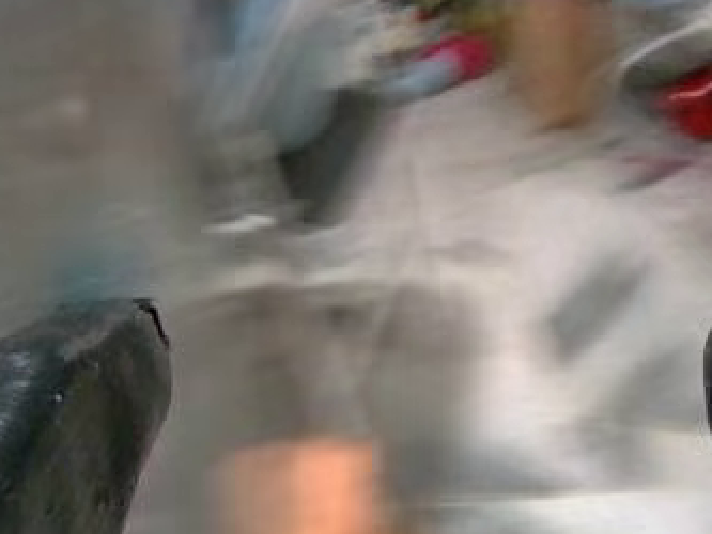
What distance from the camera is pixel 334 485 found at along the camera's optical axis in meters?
0.875

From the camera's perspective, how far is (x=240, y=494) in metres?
0.872

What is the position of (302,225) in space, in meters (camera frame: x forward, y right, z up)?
(0.885, -0.055, 0.042)

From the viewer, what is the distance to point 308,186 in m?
0.931

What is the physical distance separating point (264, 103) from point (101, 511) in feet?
2.546

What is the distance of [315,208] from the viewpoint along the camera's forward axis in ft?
2.963

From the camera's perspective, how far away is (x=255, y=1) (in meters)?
0.809

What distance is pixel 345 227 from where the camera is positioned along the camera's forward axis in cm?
89.8

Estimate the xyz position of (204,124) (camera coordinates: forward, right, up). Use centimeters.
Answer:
(78.2, -13.6, 12.6)

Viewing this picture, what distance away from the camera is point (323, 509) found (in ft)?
2.806

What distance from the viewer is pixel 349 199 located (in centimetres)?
91.7

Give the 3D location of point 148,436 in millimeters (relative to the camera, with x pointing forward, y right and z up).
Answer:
(99, -24, -20)

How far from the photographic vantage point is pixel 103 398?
0.269 ft
